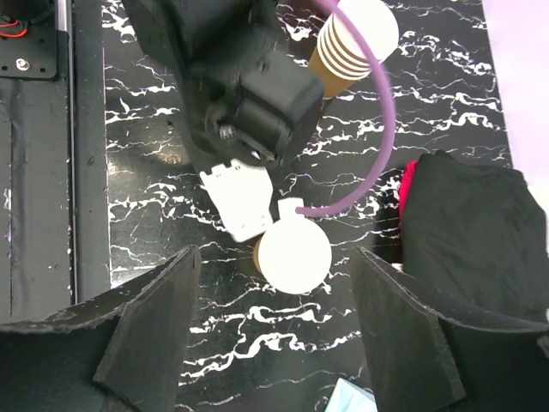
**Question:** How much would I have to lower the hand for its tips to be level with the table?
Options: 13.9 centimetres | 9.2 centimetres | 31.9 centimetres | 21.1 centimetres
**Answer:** 31.9 centimetres

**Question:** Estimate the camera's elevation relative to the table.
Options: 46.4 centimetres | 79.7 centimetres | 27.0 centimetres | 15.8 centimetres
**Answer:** 46.4 centimetres

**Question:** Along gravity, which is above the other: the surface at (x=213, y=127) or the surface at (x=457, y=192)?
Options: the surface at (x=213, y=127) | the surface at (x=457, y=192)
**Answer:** the surface at (x=213, y=127)

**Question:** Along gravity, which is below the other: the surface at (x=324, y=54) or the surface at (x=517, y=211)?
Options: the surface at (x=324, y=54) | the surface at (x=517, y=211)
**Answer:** the surface at (x=517, y=211)

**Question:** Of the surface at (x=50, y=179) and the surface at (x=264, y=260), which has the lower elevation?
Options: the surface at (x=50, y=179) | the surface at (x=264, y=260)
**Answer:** the surface at (x=50, y=179)

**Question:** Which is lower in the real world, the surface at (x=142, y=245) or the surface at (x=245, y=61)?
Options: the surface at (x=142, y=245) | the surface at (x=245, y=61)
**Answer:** the surface at (x=142, y=245)

